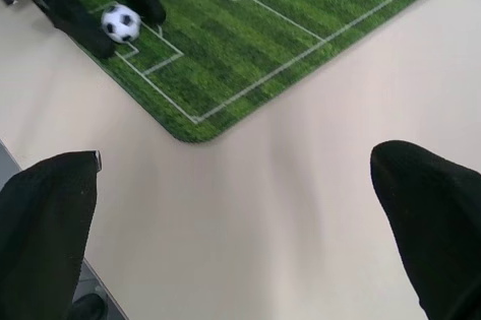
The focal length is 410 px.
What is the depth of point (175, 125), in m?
0.22
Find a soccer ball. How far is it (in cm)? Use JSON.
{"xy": [121, 21], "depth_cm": 25.1}
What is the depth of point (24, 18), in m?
0.28
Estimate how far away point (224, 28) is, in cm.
27.2
